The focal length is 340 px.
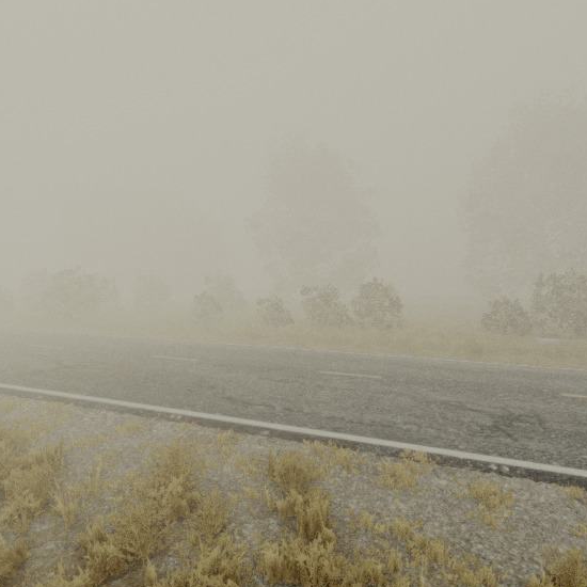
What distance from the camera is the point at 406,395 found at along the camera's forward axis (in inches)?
311

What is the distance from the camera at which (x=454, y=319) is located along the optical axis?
22.9m

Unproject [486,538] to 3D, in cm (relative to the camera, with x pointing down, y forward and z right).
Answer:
(282, 382, 221)

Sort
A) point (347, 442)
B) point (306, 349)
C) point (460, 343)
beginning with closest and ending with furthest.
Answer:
point (347, 442)
point (306, 349)
point (460, 343)

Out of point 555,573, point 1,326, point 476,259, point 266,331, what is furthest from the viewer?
point 476,259

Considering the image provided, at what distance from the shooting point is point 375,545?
3.67 m

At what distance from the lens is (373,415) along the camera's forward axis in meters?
6.81

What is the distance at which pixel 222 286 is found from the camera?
97.9 ft

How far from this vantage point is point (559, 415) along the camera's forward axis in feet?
22.4

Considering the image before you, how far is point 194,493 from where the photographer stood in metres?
4.21

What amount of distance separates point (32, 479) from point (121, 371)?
596 cm

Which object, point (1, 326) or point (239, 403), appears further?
point (1, 326)

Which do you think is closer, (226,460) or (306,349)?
(226,460)

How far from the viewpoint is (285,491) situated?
4.40 m

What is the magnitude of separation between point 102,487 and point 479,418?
21.8ft

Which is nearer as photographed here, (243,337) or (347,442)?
(347,442)

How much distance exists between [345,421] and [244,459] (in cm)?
227

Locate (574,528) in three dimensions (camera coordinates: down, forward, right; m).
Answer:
(2.82, 4.00, 3.35)

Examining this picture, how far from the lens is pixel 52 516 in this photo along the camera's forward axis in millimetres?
4035
